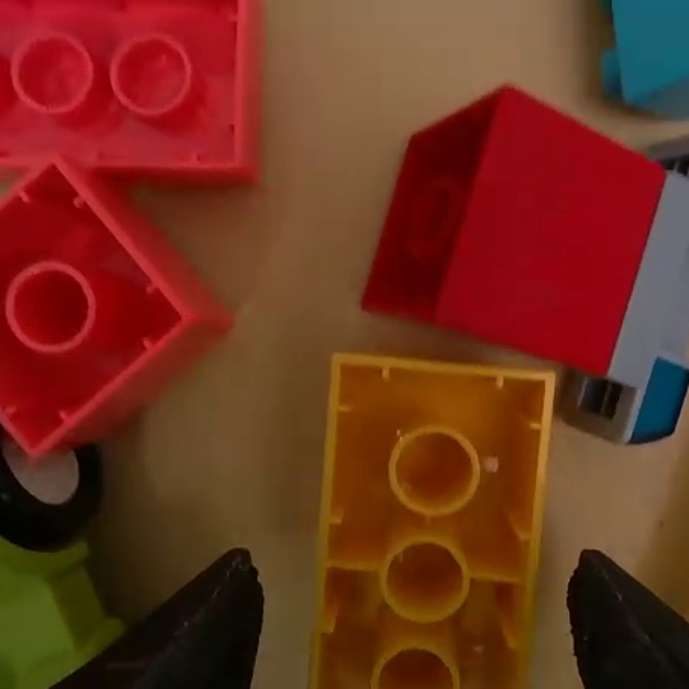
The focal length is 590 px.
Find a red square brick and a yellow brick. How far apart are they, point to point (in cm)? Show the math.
Red square brick: at (58, 311), depth ≈ 9.2 cm
Yellow brick: at (435, 523), depth ≈ 8.9 cm
Gap across the image ≈ 6.7 cm
Depth gap = 9.2 − 8.9 = 0.3 cm
Straight-line distance = √(gap across the image² + depth gap²) = √(6.7² + 0.3²) = 6.7 cm
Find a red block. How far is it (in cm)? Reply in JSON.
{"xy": [548, 244], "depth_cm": 8.1}
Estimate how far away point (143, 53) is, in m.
0.096
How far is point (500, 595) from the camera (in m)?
0.090
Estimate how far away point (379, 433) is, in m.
0.093
